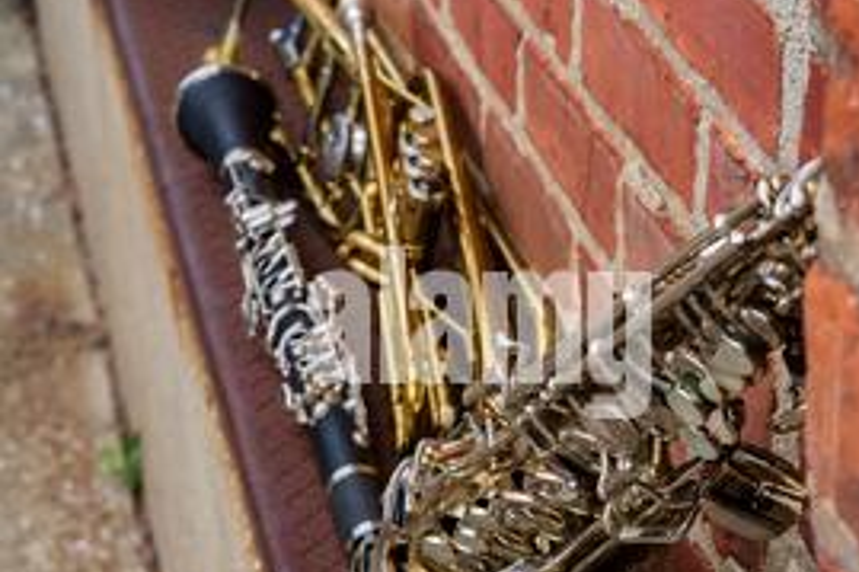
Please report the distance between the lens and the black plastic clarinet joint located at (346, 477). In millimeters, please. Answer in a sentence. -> I'd say 1152 mm.
